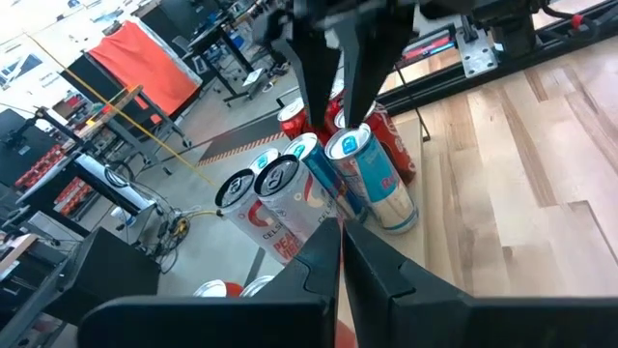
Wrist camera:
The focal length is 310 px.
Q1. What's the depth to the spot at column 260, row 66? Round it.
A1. 15ft.

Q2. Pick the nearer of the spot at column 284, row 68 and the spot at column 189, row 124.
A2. The spot at column 284, row 68.

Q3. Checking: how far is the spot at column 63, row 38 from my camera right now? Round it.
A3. 15ft.

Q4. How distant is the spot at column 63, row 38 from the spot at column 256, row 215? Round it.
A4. 19ft.

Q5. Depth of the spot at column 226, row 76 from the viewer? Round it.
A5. 16ft.

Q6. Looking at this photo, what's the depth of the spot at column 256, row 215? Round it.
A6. 1ft.

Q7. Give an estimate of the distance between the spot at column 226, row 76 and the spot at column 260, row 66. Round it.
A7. 2ft.

